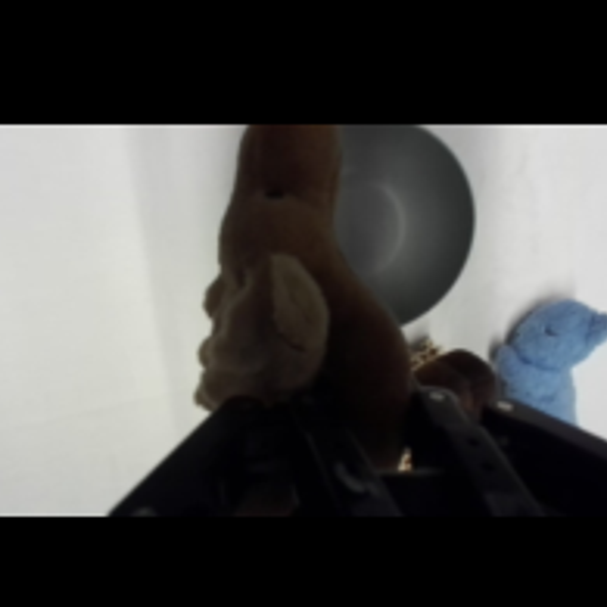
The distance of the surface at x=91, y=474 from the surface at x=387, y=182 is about 0.452 m.
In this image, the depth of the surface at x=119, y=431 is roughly 0.408 m.
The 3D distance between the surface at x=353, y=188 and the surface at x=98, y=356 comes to 0.315 m.
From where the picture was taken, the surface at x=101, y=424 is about 0.406 m away.
